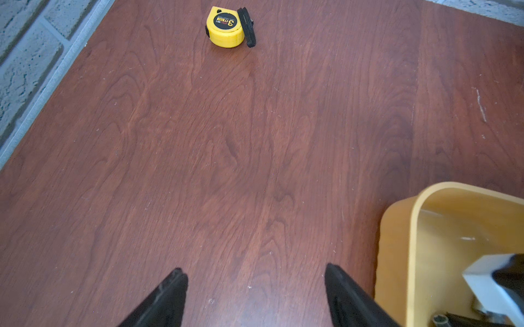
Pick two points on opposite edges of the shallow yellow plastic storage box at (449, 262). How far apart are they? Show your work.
Physical size ≈ 14.6 cm
Edges: (446, 311), (455, 182)
Size in pixels = √((455 - 446)² + (311 - 182)²) = 129 px
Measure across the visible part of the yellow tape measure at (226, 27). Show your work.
Physical size ≈ 7.0 cm
Edges: (205, 27), (252, 27)
Size in pixels = 252 - 205 = 47 px
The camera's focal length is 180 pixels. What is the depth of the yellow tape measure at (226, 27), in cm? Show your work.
Depth = focal length · physical size / size in pixels = 180 · 7.0 / 47 = 26.8 cm
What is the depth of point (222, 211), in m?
0.233
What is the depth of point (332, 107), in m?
0.276
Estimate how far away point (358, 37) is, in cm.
31.3
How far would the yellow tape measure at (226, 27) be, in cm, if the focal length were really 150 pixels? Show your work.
Depth = focal length · physical size / size in pixels = 150 · 7.0 / 47 = 22.3 cm
